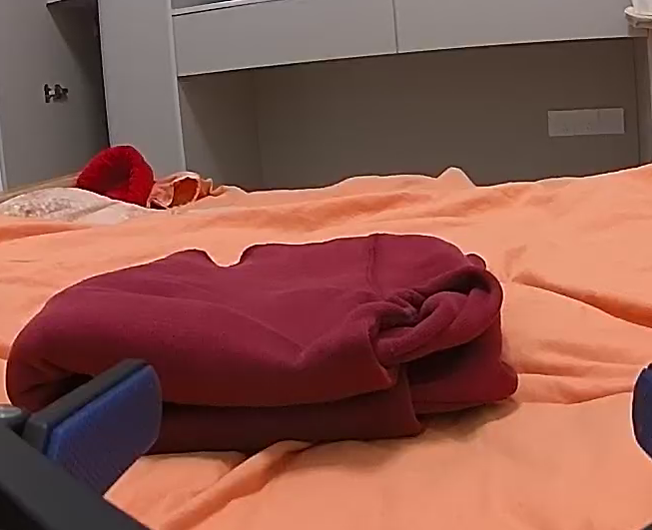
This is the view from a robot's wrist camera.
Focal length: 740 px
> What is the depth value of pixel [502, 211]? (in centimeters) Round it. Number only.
74
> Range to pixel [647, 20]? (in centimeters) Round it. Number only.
161
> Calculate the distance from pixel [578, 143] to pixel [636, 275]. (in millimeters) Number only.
1972
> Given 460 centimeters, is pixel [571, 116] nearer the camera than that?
yes
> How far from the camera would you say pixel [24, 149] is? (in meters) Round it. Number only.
2.27
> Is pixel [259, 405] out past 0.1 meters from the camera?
yes
